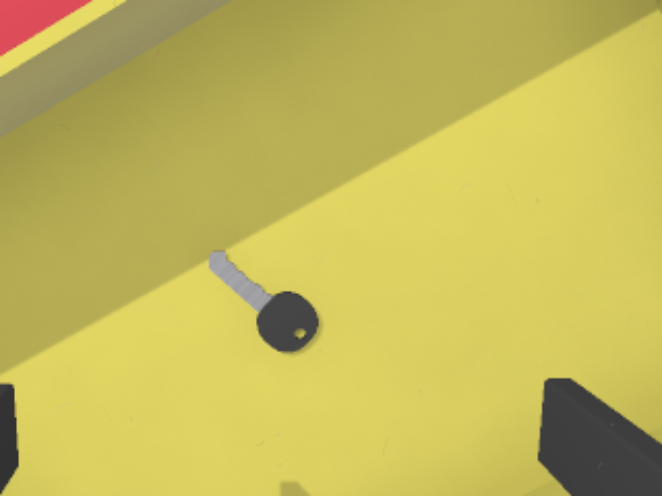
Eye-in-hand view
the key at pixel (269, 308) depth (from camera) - 25.2 cm
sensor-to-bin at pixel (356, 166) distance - 25.0 cm
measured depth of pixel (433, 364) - 26.5 cm
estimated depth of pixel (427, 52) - 24.6 cm
